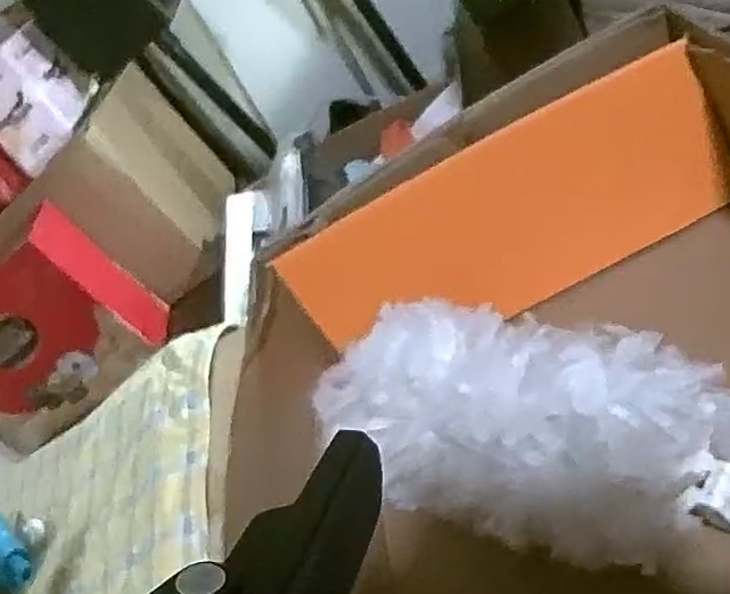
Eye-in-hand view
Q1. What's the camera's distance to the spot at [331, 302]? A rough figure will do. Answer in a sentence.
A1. It's about 35 cm away.

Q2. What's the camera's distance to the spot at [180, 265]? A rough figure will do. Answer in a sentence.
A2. It's about 92 cm away.

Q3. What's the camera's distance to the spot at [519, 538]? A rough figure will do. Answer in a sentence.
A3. It's about 22 cm away.

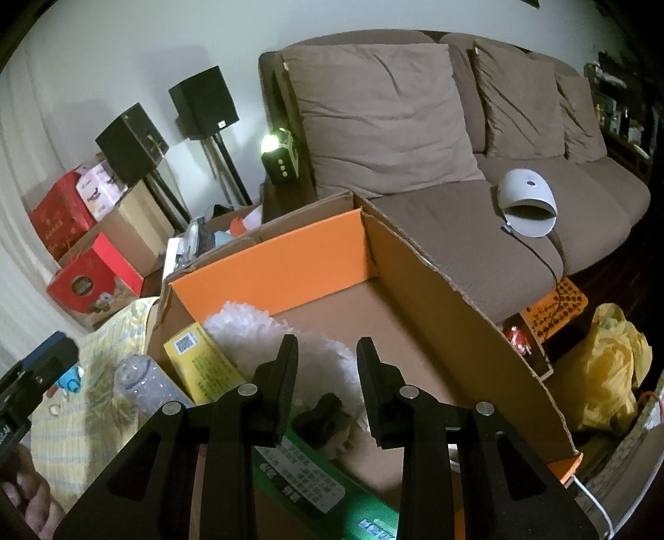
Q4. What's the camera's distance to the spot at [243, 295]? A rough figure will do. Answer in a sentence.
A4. It's about 28 cm away.

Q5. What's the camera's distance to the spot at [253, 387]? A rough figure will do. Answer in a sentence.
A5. It's about 8 cm away.

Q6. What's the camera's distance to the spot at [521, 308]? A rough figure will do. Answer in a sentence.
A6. It's about 45 cm away.

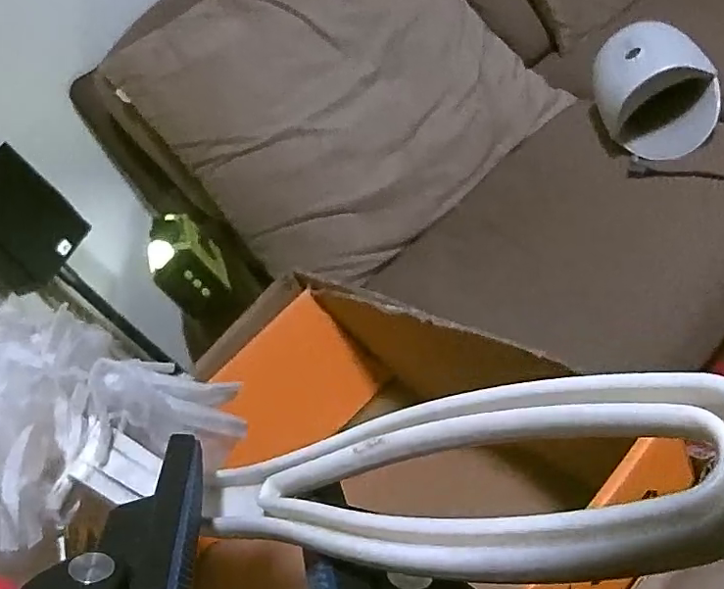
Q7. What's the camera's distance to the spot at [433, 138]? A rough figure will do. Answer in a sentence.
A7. It's about 84 cm away.

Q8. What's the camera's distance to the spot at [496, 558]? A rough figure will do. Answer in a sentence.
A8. It's about 7 cm away.

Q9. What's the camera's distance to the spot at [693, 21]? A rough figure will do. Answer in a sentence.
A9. It's about 78 cm away.

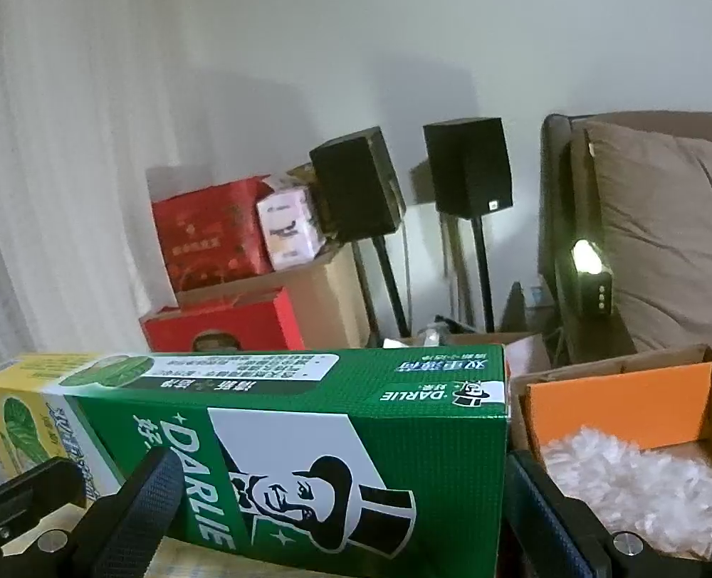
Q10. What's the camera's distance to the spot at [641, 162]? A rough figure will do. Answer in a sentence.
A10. It's about 76 cm away.

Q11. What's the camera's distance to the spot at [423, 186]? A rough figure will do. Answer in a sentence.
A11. It's about 117 cm away.

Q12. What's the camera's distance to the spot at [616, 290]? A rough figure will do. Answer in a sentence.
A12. It's about 77 cm away.

